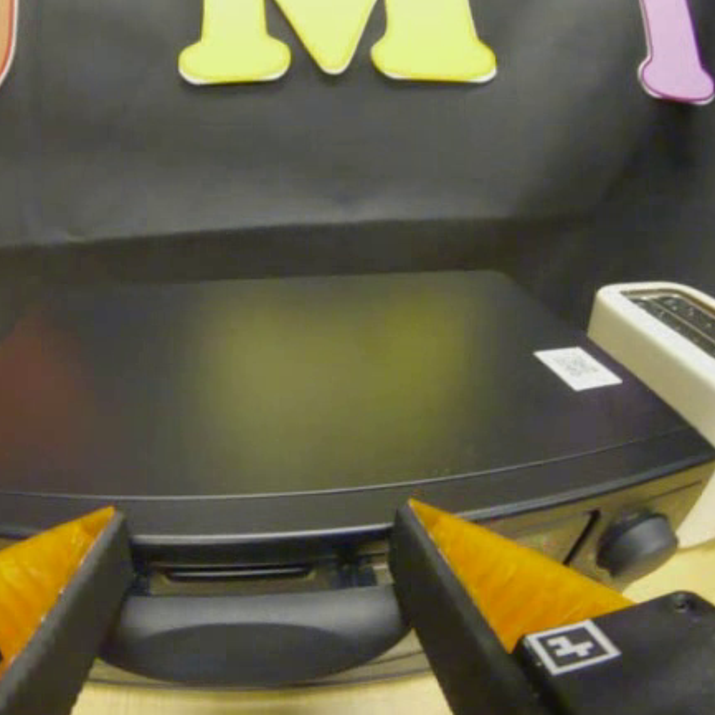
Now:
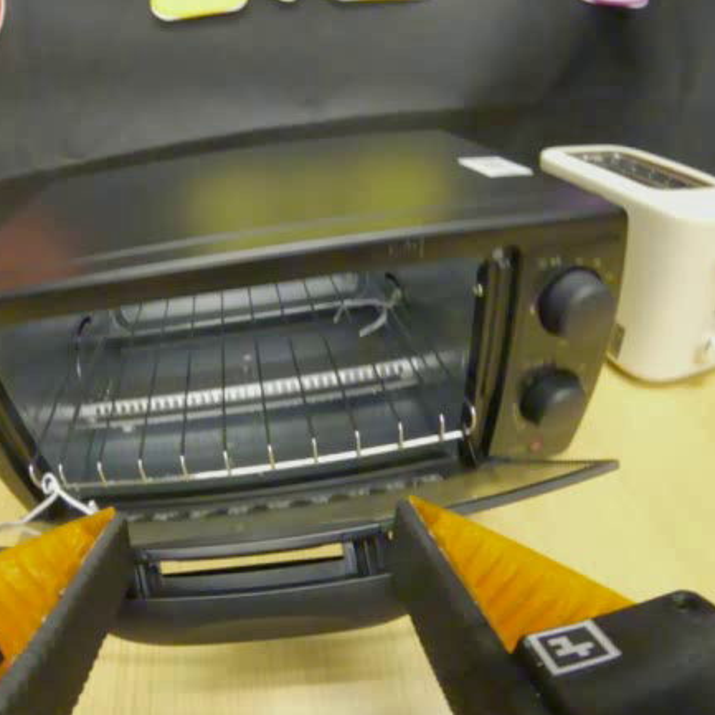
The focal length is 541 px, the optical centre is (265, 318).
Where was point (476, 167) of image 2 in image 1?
[555, 368]
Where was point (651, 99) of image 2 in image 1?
[699, 207]
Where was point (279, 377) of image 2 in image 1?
hidden
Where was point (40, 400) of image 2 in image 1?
hidden
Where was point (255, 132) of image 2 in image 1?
[278, 225]
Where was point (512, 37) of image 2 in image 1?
[570, 134]
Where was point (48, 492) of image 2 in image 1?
hidden
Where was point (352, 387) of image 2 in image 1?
hidden
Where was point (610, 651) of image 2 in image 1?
on the gripper
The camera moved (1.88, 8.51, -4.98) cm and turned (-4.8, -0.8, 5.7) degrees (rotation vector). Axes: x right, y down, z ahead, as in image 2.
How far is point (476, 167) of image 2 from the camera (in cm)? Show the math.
Match in image 1: (555, 368)
Lens distortion: too large to triangulate
Depth ≈ 27.6 cm
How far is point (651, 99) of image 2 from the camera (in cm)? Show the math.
Match in image 1: (699, 207)
Lens distortion: too large to triangulate
Depth ≈ 57.7 cm
